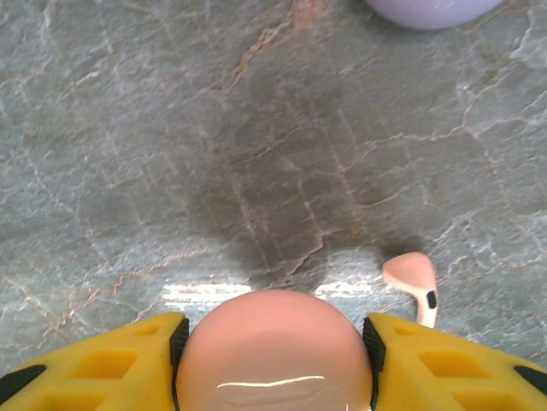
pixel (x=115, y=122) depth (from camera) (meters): 0.11
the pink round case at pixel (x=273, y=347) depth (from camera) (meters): 0.07
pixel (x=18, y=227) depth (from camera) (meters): 0.12
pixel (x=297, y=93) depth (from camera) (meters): 0.10
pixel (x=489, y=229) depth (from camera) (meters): 0.11
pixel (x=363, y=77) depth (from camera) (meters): 0.10
